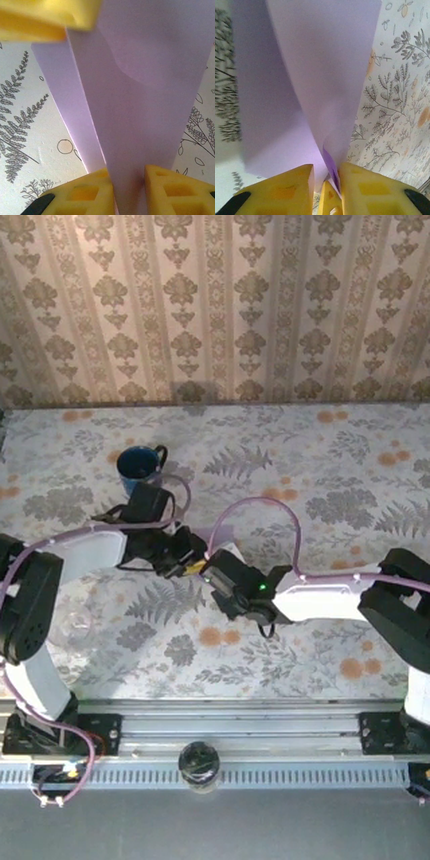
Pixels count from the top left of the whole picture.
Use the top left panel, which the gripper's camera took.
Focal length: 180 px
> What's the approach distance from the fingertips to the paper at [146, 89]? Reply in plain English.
Projected onto the approach axis, the distance from the fingertips to the paper at [146, 89] comes to 2.5 cm.
